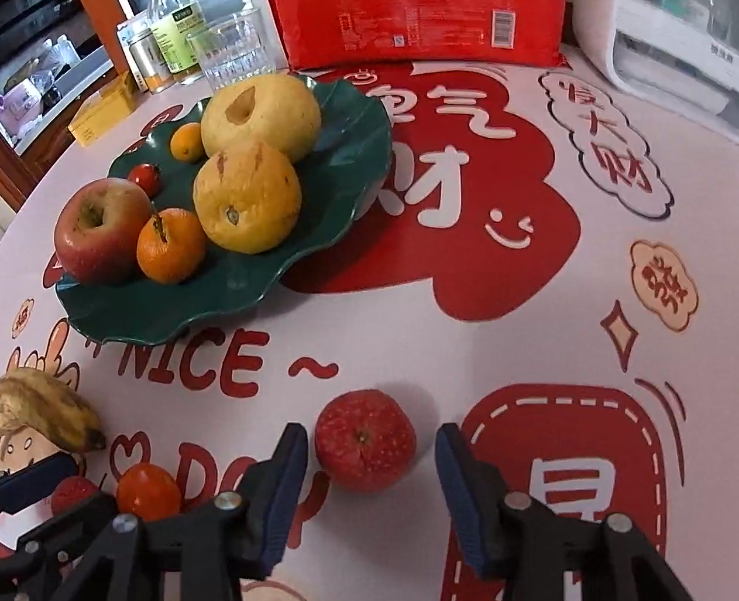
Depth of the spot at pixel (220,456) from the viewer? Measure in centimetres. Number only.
12.9
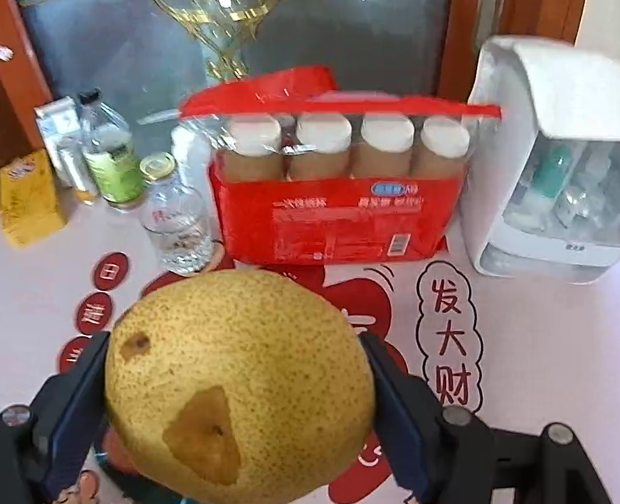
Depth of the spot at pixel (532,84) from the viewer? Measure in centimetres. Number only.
29.3
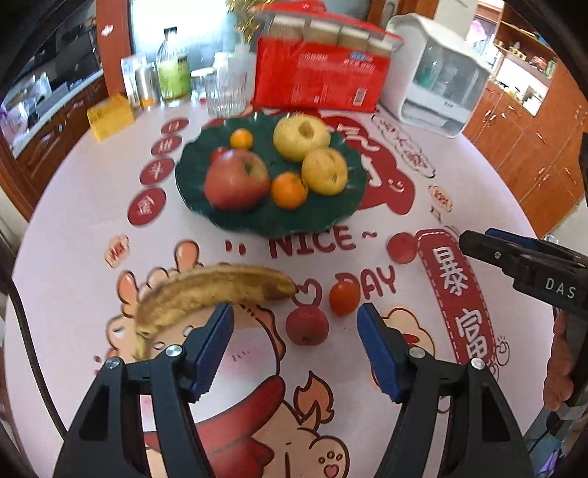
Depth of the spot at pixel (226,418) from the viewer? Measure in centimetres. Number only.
14.0
